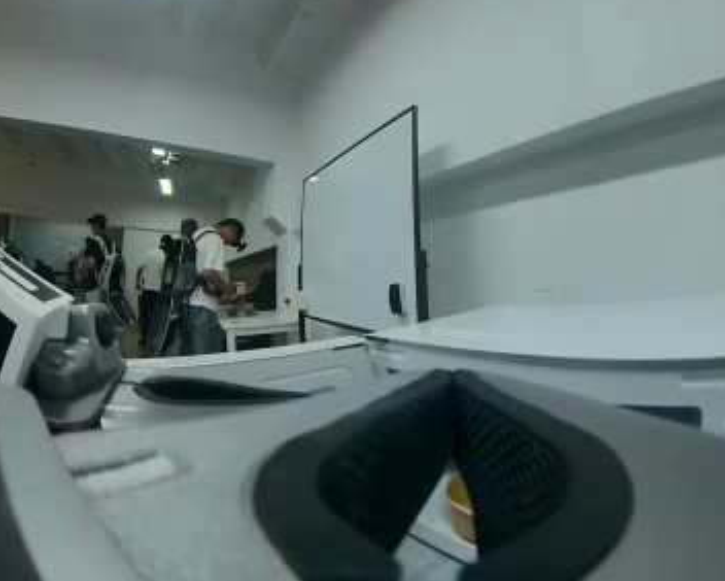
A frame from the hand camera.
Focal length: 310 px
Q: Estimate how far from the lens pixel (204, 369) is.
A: around 0.259m
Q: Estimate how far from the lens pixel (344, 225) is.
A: around 1.523m
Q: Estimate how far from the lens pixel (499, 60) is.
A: around 0.845m
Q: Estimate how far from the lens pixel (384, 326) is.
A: around 1.265m
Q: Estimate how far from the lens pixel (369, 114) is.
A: around 1.630m
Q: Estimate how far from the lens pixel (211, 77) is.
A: around 2.346m
